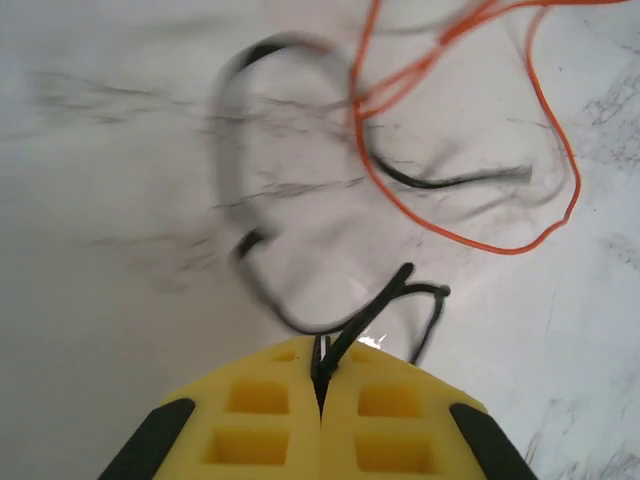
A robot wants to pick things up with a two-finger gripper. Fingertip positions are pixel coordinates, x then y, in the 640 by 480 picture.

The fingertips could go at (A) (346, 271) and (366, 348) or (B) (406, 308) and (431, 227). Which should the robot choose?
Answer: A

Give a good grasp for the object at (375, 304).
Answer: [[348, 343], [374, 255]]

